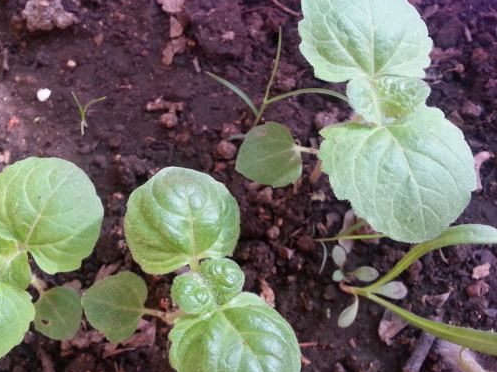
(1) Would you mind estimating how wide the light green leaf at pixel (401, 172) is?
Options: 0.070 meters | 0.043 meters
Solution: 0.043 meters
(2) Would you mind estimating how wide the tiny seedling sprout at pixel (85, 110) is (meters)?
Solution: 0.010 meters
(3) How long is the green stem at pixel (270, 79), as best you can tell?
Options: 0.065 meters | 0.036 meters
Solution: 0.036 meters
(4) Please give distance of the dry stick at pixel (419, 353) from the light green leaf at pixel (401, 172).
Options: 0.032 meters | 0.068 meters
Solution: 0.068 meters
